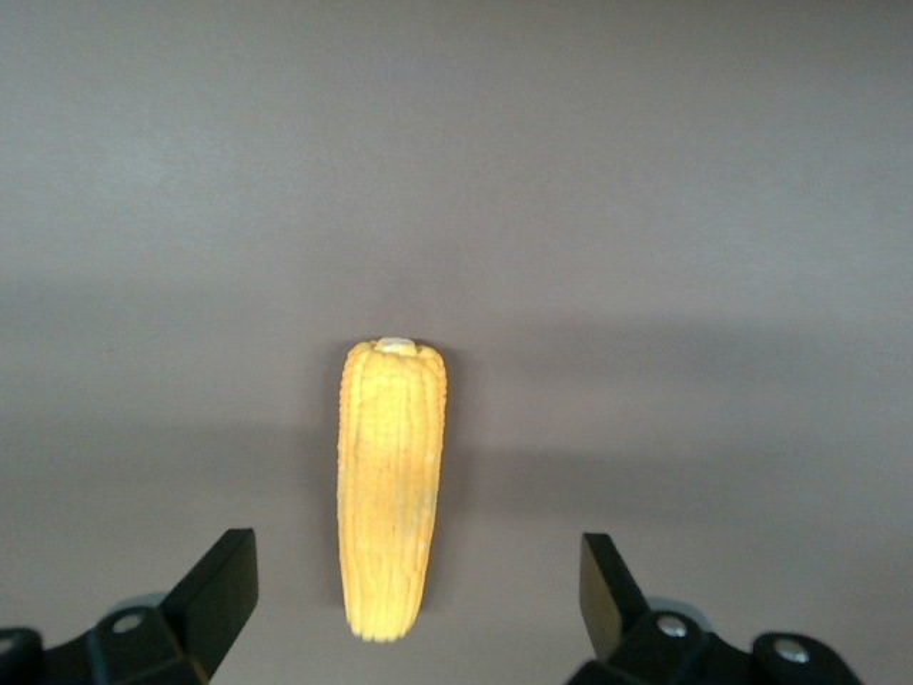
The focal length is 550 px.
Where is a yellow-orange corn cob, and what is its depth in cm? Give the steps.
Position in the image: (394, 378)
Endpoints: (338, 488), (436, 491)
Size in pixels = sqrt((436 - 338)^2 + (491 - 488)^2) = 98 px
Actual size ≈ 4.7 cm
Distance from the camera = focal length * actual size / size in pixels = 550 * 4.7 / 98 = 26.4 cm
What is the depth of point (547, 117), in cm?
27.2
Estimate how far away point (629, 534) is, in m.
0.309
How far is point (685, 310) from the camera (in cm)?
28.9
